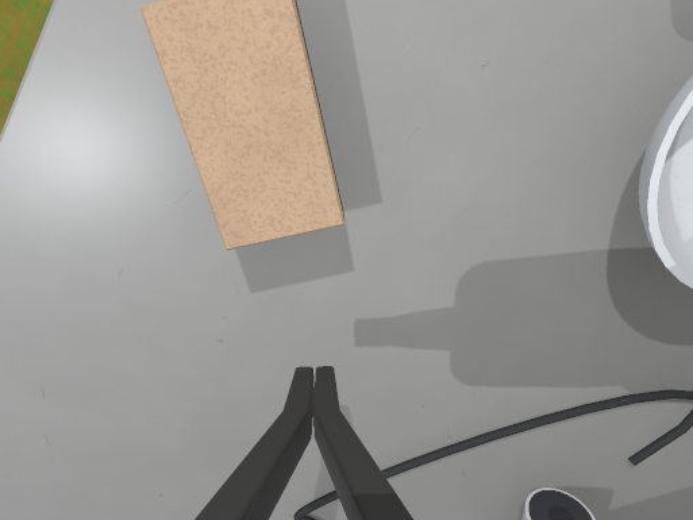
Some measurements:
Prompt: What is the true 3D distance from the box near <249, 108> to point <365, 126>? (Unit: mm) Digits only.
Response: 42

Prompt: How much further from the camera does point <472, 261> appear to be than the box near <249, 108>? (Unit: mm) Digits only.
Response: 46

Prompt: What is the distance between point <472, 261> and point <561, 207>, measured point to point? (Unit: mm) Digits only.
Response: 39

